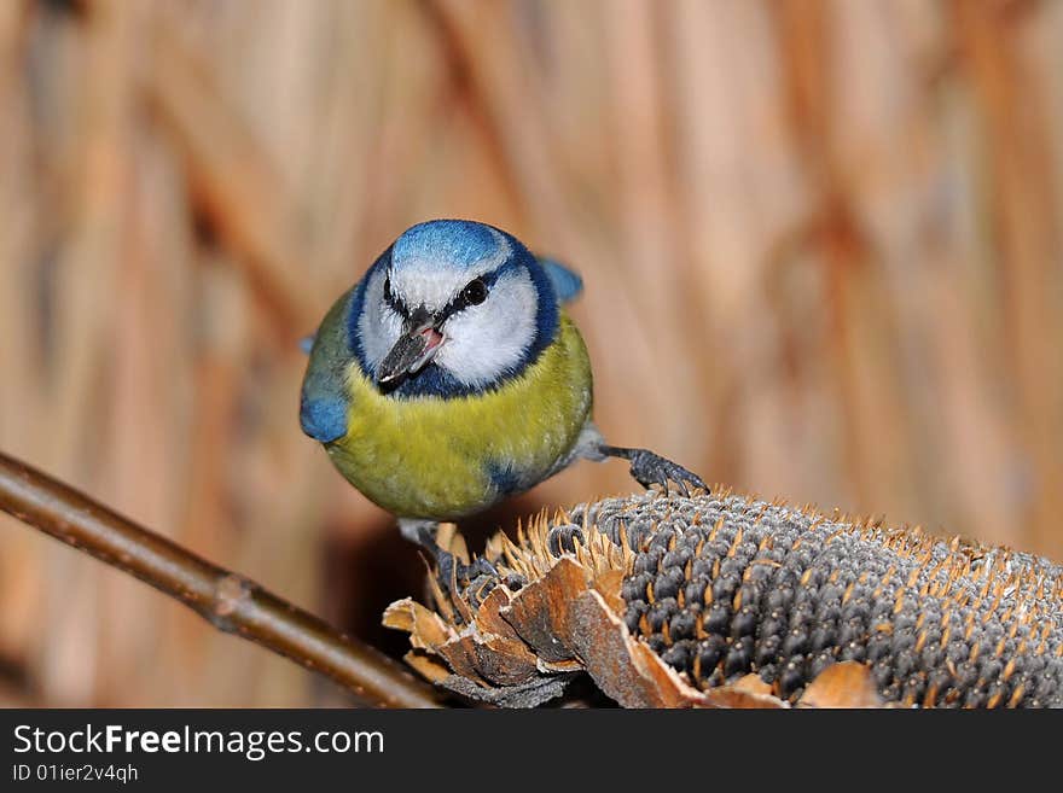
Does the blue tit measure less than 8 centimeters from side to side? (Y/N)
Y
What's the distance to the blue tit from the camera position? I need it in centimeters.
29.9 centimeters or so.
